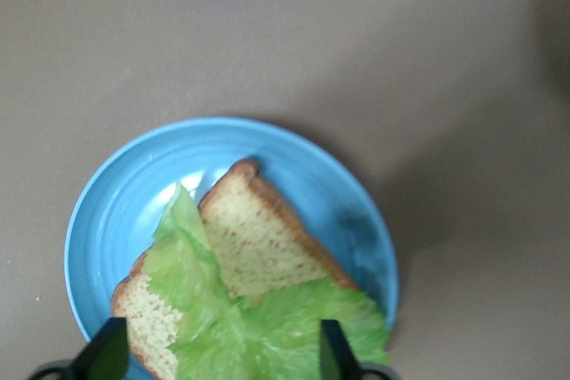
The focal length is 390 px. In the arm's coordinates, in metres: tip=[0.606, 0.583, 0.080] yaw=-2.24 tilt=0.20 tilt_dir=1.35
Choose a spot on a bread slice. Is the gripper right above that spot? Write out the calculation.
Bread slice: at (261, 241)
Spot straight below the gripper: (253, 274)
Gap right in the picture ≈ 0.004 m
Gap up in the picture ≈ 0.020 m
Picture right, in the arm's axes = (cos(yaw), sin(yaw)) = (cos(-2.24), sin(-2.24)) = (-0.620, -0.784)
Picture up, in the arm's axes = (-sin(yaw), cos(yaw)) = (0.784, -0.620)
Move = gap right * picture right + gap up * picture up = 0.004 * (-0.620, -0.784) + 0.020 * (0.784, -0.620) = (0.013, -0.016) m
Goal = tip + move = (0.606, 0.583) + (0.013, -0.016) = (0.619, 0.567) m
Distance to move = sqrt(0.013^2 + (-0.016)^2) = 0.021 m
Lined up (within 0.02 m)? 0.021 >= 0.02, so no
